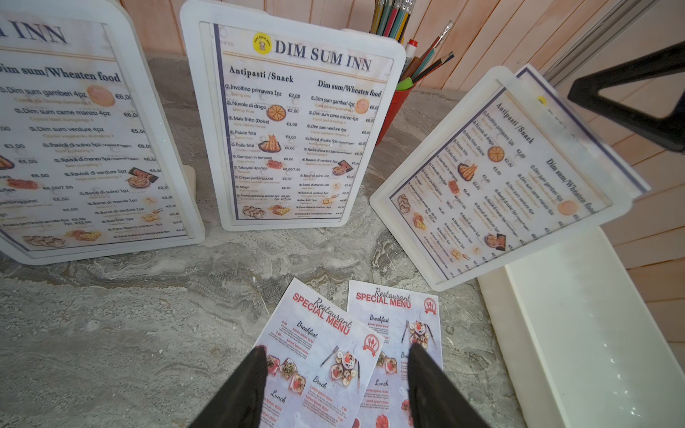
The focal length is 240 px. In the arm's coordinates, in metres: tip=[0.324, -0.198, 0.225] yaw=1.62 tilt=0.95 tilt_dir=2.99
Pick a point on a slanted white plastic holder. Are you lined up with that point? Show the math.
Slanted white plastic holder: pixel (410, 236)
Where the gripper would land, going straight down: (289, 347)
Offset right in the image: about 0.160 m
Offset up in the image: about 0.133 m
Image right, in the arm's axes = (cos(yaw), sin(yaw)) = (cos(1.62), sin(1.62)) = (-0.049, 0.999)
Image up, in the arm's axes = (-sin(yaw), cos(yaw)) = (-0.999, -0.049)
Move = offset right * image right + offset up * image up = 0.160 * (-0.049, 0.999) + 0.133 * (-0.999, -0.049) = (-0.141, 0.153) m
Goal = tip + move = (0.324, -0.198) + (-0.141, 0.153) = (0.183, -0.045) m
Length of the move = sqrt((-0.141)^2 + 0.153^2) = 0.208 m
Lined up (within 0.02 m)? 0.208 >= 0.02, so no
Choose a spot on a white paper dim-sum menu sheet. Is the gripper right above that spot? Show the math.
White paper dim-sum menu sheet: pixel (518, 167)
Where the gripper would land, going straight down: (289, 347)
Offset right in the image: about 0.192 m
Offset up in the image: about 0.148 m
Image right, in the arm's axes = (cos(yaw), sin(yaw)) = (cos(1.62), sin(1.62)) = (-0.049, 0.999)
Image up, in the arm's axes = (-sin(yaw), cos(yaw)) = (-0.999, -0.049)
Move = offset right * image right + offset up * image up = 0.192 * (-0.049, 0.999) + 0.148 * (-0.999, -0.049) = (-0.157, 0.185) m
Goal = tip + move = (0.324, -0.198) + (-0.157, 0.185) = (0.167, -0.013) m
Length of the move = sqrt((-0.157)^2 + 0.185^2) = 0.243 m
Lined up (within 0.02 m)? 0.243 >= 0.02, so no
